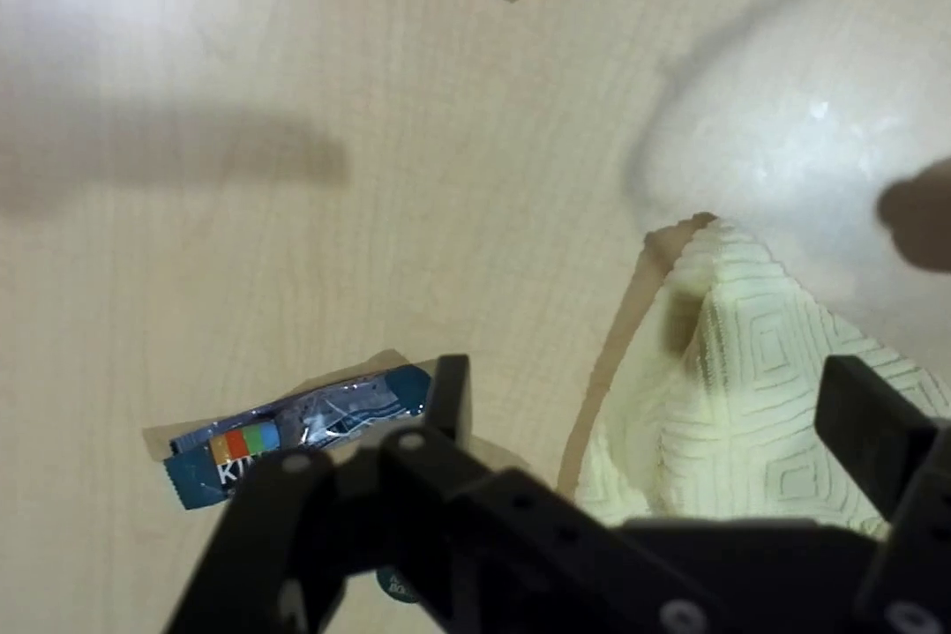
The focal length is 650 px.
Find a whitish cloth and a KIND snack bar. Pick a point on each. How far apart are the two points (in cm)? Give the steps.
Whitish cloth: at (706, 450), depth ≈ 35.2 cm
KIND snack bar: at (318, 419), depth ≈ 38.1 cm
Difference in the image plane ≈ 22.1 cm
Depth difference = 38.1 - 35.2 = 2.9 cm
Distance = √(difference in the image plane² + depth difference²) = √(22.1² + 2.9²) = 22.3 cm
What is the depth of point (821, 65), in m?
0.356
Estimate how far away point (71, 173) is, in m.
0.336
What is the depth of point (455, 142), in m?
0.350
